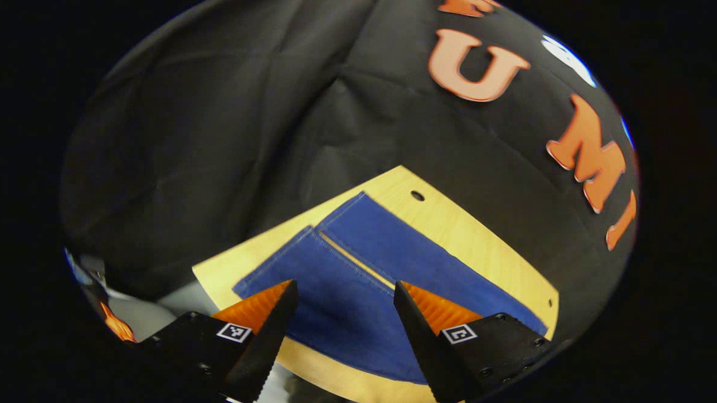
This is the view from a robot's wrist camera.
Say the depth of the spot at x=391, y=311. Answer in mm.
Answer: It's roughly 262 mm from the lens.
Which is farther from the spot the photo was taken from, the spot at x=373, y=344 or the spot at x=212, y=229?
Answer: The spot at x=212, y=229, by depth.
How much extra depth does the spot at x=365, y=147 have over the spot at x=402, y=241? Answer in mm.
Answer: About 415 mm.
